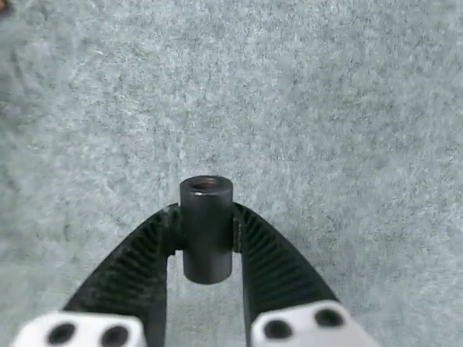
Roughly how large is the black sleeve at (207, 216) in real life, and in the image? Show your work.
Actual span ≈ 4.4 cm
Edge pixels: (207, 176), (207, 284)
Apparent span = 284 - 176 = 108 px
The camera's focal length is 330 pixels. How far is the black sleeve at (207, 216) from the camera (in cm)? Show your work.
Depth = focal length × actual span / apparent span = 330 × 4.4 / 108 = 13.4 cm
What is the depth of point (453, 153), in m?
0.240
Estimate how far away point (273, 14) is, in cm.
20.4
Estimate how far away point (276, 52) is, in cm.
21.0
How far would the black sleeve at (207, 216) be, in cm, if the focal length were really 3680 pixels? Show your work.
Depth = focal length × actual span / apparent span = 3680 × 4.4 / 108 = 149.9 cm
